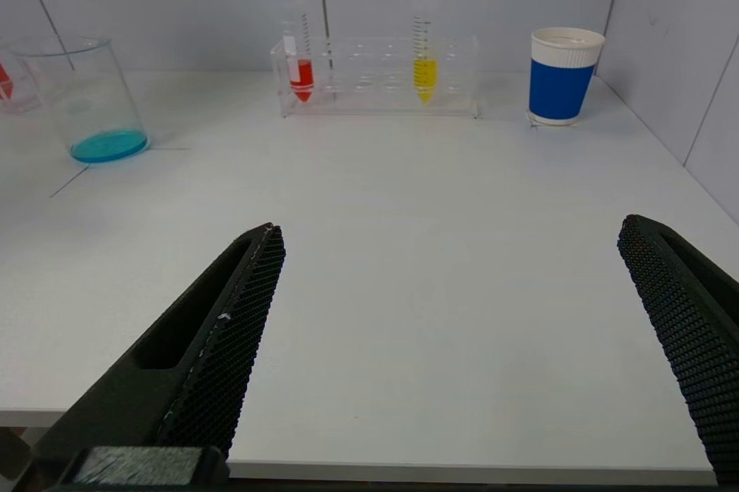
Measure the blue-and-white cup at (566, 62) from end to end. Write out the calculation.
Physical size ≈ 10.9 cm
Opposite edges: (564, 124), (568, 28)
Apparent size = √((568 - 564)² + (124 - 28)²) = 96 px
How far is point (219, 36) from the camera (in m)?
0.650
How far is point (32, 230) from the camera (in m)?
0.358
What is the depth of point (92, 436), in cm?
6.3
